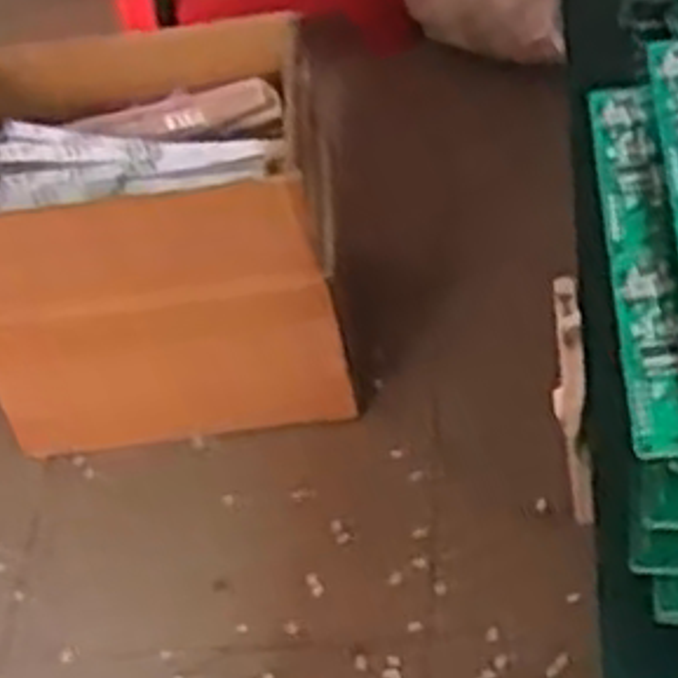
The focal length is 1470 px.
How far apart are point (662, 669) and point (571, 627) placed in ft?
2.622

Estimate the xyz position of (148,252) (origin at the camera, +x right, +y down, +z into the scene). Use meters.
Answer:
(-0.161, -0.074, 1.262)

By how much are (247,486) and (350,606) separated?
0.519 feet

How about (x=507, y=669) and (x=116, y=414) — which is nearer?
(x=507, y=669)

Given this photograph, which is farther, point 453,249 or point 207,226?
point 453,249

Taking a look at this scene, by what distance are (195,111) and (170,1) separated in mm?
484

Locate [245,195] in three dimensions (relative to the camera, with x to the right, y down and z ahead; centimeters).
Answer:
(-7.7, -11.8, 121.8)

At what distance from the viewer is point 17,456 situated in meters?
1.496

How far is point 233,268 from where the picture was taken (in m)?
1.274

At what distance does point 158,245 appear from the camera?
1257 mm

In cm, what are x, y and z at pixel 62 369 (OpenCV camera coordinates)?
(-25.3, 2.7, 137.2)

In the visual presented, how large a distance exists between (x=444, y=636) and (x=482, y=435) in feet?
0.685

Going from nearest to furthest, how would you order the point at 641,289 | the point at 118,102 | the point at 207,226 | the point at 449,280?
the point at 641,289 < the point at 207,226 < the point at 118,102 < the point at 449,280

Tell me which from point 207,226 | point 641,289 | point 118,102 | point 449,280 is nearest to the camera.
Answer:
point 641,289

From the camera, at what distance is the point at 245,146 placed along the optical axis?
1.349 meters

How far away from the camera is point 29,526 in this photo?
1489mm

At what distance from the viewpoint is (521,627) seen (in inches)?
50.30

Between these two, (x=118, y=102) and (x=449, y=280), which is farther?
(x=449, y=280)

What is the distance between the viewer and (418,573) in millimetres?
1328

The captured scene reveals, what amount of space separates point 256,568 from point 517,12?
28.17 inches

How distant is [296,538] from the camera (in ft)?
4.526

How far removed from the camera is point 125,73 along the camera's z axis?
1.364 metres

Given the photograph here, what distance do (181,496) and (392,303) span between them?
0.318m
